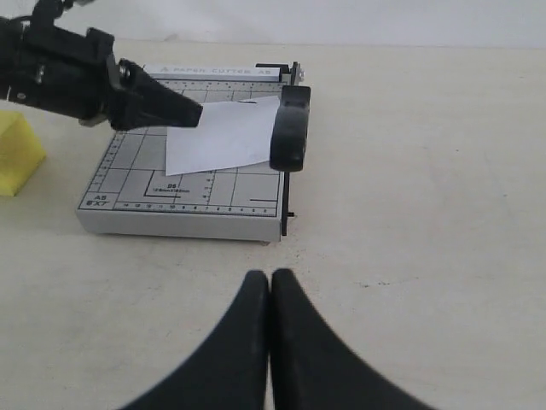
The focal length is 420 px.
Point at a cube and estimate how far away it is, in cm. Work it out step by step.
Pixel: (16, 154)
Endpoints: (23, 115), (23, 186)
Size in the image = 186 - 115 = 71 px
True size ≈ 7.2 cm
Distance = focal length · true size / size in the image = 420 · 7.2 / 71 = 42.6 cm
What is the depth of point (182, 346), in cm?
31.7
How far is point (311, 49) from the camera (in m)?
0.62
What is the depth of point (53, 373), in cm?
30.5
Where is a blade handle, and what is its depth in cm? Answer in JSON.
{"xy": [290, 129], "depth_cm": 23.0}
